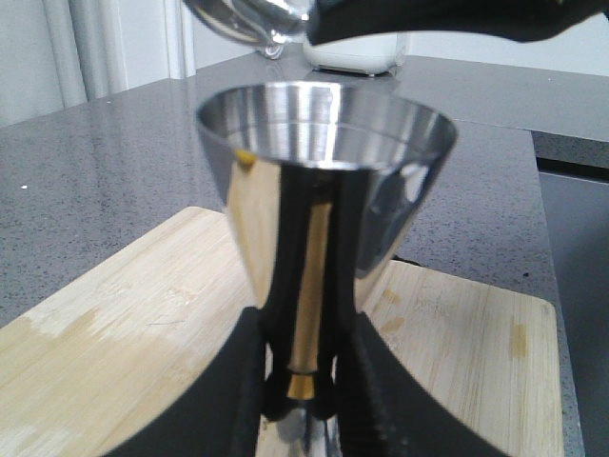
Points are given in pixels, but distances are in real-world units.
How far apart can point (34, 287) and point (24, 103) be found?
40.6 centimetres

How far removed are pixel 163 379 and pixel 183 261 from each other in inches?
4.01

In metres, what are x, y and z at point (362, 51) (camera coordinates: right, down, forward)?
(0.114, -0.316, 0.945)

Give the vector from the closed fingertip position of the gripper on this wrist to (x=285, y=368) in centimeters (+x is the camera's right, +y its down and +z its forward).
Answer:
(-0.3, -0.4, -3.2)

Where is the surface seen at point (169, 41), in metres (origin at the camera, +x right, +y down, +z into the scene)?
(-0.244, -0.302, 0.852)

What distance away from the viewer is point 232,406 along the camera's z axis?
0.071 meters

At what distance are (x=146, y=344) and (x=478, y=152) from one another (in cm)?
49.4

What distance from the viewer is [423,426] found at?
6.9 cm

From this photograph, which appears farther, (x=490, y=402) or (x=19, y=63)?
(x=19, y=63)

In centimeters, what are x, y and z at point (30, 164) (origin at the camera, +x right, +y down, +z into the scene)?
(-28.6, -4.7, 49.5)

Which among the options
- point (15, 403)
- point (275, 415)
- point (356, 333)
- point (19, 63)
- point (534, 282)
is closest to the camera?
point (275, 415)

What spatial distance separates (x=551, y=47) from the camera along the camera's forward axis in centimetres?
115.0

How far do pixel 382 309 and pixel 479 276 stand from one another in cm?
11.1

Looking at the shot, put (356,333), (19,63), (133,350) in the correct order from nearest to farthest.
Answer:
(356,333), (133,350), (19,63)

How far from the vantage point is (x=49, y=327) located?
258mm

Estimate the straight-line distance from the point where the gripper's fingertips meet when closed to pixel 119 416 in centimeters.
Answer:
14.0

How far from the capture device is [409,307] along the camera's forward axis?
0.292m

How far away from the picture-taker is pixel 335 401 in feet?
0.247

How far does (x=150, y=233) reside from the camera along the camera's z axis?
0.350 metres

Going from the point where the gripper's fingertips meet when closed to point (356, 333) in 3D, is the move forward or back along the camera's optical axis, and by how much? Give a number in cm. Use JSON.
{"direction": "back", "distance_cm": 2.3}

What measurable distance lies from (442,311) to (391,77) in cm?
79.2

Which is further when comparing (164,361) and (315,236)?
(164,361)

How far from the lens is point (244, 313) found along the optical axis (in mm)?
103

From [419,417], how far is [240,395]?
0.090ft

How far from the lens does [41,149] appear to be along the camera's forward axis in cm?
53.4

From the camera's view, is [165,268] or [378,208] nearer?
[378,208]

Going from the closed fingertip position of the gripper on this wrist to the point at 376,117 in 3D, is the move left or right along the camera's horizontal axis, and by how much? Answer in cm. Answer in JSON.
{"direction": "right", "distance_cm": 1.8}
